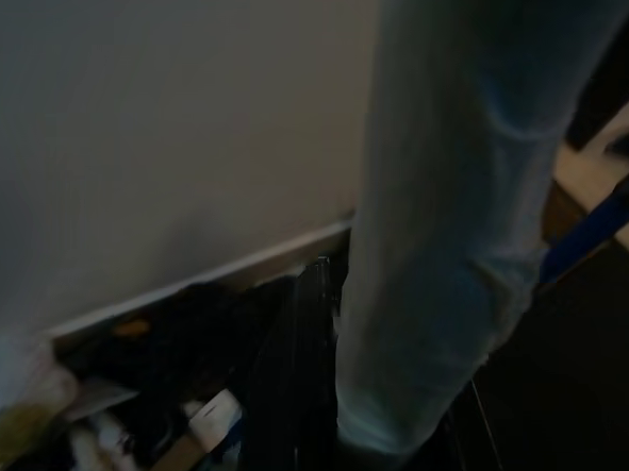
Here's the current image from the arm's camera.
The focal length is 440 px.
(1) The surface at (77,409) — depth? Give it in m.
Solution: 0.564 m
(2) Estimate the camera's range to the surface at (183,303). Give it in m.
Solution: 0.672 m
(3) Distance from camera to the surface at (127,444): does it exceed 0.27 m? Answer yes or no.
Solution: yes
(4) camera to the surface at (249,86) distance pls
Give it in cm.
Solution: 45.8 cm
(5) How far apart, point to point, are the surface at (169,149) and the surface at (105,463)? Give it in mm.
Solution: 401 mm
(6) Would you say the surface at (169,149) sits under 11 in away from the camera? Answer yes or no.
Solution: no
